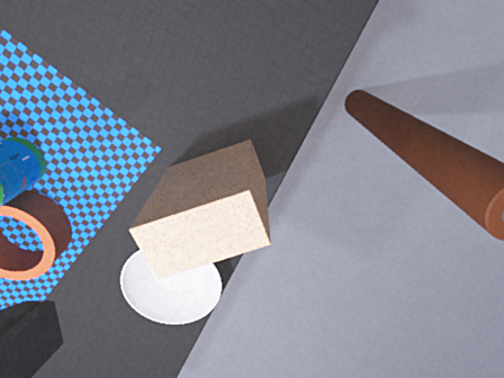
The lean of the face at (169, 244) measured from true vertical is 90 deg.
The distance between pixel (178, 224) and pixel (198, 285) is 237 millimetres.
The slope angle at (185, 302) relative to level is 47 deg.
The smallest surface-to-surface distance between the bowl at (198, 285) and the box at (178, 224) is 36 millimetres.
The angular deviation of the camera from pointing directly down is 22 deg.
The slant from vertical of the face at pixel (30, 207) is 1 deg.
